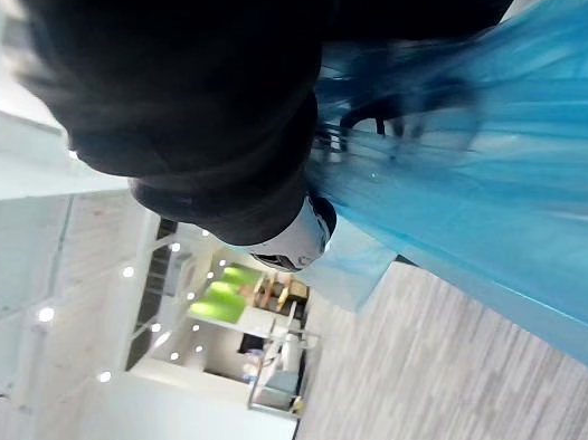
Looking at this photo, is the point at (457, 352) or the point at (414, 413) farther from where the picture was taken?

The point at (414, 413).

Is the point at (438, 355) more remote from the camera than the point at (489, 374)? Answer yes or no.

Yes.

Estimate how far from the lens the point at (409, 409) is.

Approx. 1.56 meters.

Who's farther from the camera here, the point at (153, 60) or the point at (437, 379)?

The point at (437, 379).

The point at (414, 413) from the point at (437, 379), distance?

Approx. 0.25 meters.

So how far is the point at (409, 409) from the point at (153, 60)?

Approx. 1.82 meters.

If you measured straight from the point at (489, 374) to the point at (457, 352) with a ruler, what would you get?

Approx. 0.21 meters.

